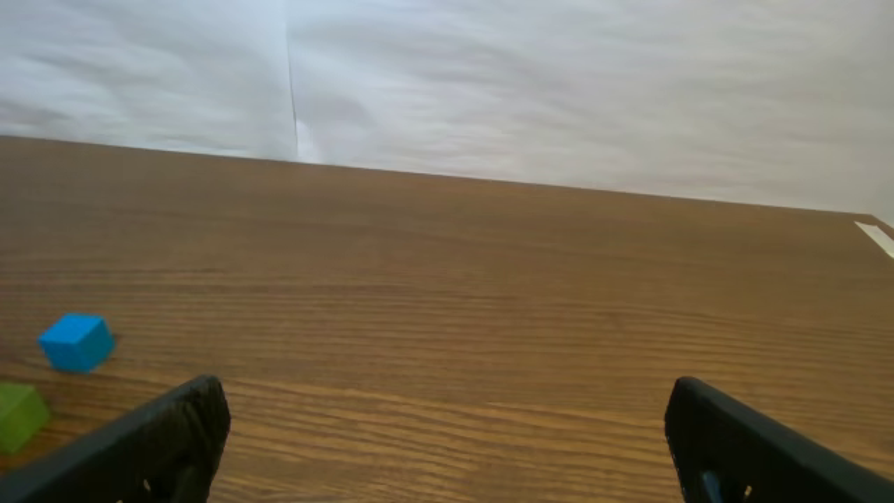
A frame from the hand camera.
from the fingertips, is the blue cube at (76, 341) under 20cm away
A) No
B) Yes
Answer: A
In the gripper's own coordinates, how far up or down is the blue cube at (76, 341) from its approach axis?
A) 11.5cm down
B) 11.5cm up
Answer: A
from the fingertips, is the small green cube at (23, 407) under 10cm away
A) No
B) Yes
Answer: A
